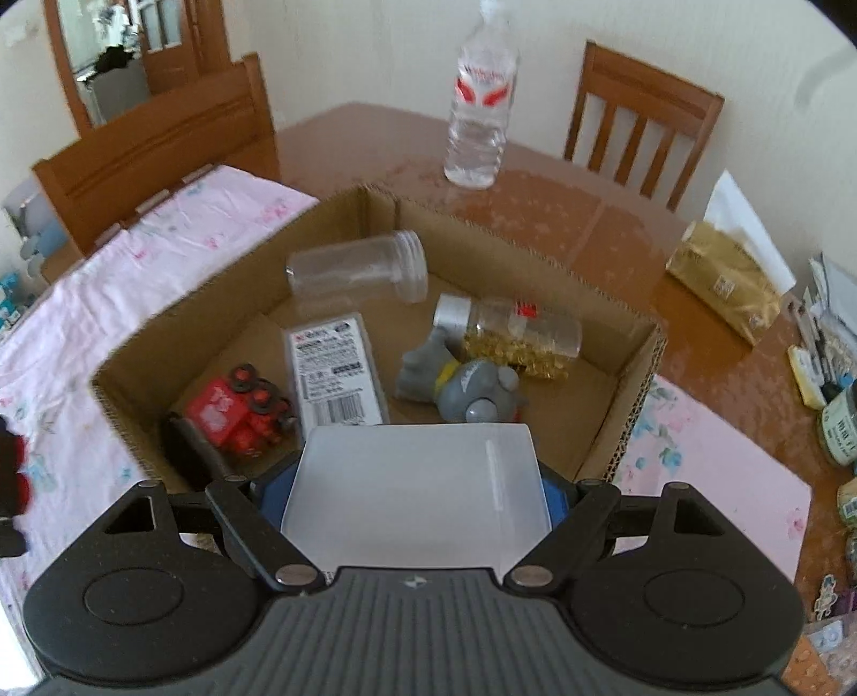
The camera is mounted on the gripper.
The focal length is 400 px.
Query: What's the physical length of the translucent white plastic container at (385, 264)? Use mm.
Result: 88 mm
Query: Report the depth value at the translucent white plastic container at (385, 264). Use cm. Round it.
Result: 25 cm
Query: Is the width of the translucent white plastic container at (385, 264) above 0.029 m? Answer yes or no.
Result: yes
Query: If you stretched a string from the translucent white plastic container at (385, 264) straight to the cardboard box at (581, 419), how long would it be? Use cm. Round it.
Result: 16 cm
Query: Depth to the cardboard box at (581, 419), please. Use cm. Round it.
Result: 24 cm
